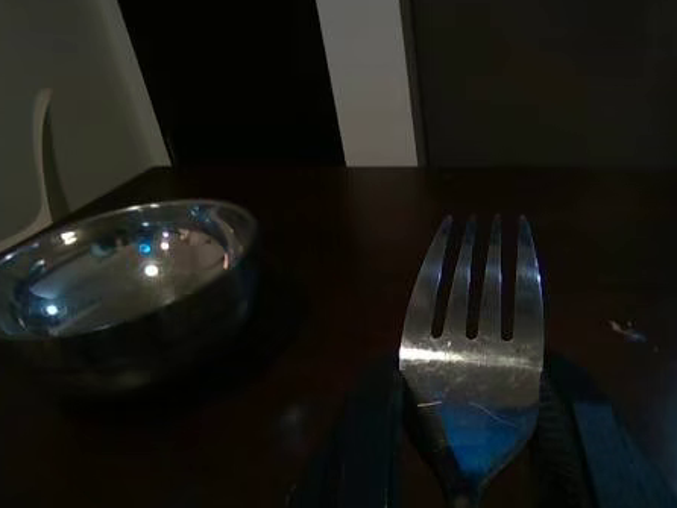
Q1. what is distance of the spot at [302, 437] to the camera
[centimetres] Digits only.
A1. 29.4

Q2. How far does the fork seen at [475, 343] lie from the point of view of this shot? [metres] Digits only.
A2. 0.103

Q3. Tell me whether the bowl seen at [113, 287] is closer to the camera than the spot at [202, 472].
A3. nope

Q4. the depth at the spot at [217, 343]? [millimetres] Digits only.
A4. 347

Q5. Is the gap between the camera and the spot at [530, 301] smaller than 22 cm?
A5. yep

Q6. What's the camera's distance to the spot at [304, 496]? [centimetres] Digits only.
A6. 7.5

